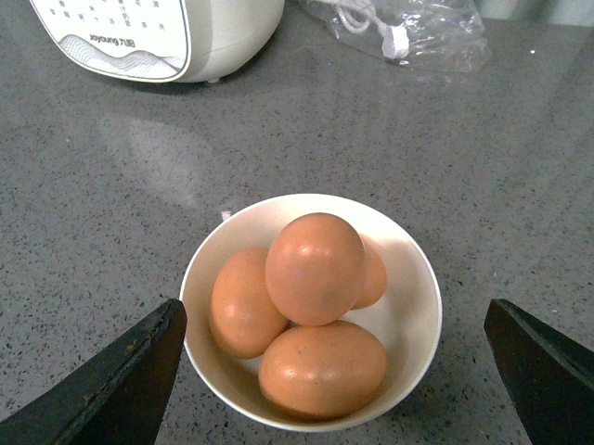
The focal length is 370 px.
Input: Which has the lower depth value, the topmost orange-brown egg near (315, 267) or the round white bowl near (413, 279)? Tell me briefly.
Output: Closer: the topmost orange-brown egg
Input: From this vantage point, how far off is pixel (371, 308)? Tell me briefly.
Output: 0.199 m from the camera.
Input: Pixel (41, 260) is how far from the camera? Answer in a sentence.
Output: It's roughly 0.234 m from the lens.
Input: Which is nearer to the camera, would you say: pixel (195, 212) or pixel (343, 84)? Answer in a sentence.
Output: Pixel (195, 212) is nearer.
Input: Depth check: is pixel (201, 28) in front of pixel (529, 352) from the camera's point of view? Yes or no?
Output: no
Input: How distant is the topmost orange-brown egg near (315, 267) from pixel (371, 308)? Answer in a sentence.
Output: My estimate is 0.075 m.
